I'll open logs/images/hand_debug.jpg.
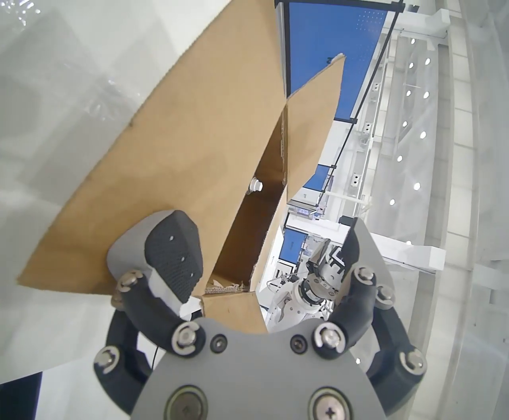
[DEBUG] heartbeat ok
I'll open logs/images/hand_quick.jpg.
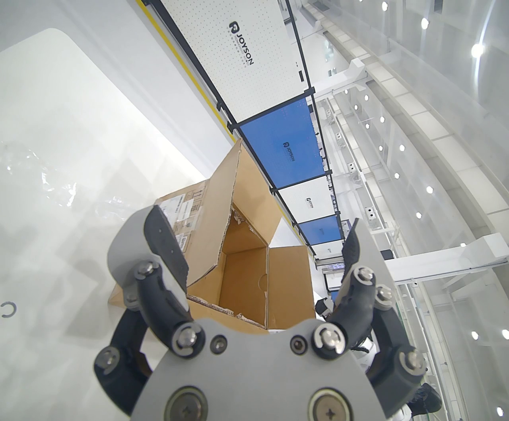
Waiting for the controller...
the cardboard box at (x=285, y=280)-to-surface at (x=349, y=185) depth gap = 229.3in.
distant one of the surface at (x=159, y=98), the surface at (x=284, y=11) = The surface at (x=284, y=11).
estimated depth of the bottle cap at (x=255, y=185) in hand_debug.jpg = 14.3in.
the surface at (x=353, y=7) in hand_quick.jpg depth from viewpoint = 219.5in.
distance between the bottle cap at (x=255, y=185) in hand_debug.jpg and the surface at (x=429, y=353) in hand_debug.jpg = 238.0in.
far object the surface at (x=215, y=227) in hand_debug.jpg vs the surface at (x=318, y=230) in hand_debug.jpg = The surface at (x=318, y=230) in hand_debug.jpg.
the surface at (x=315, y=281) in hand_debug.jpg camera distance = 15.8in.
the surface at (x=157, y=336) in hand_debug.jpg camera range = 2.4in.
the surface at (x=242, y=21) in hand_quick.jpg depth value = 66.8in.
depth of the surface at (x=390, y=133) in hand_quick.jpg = 224.2in.
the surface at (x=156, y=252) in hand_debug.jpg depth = 3.3in.
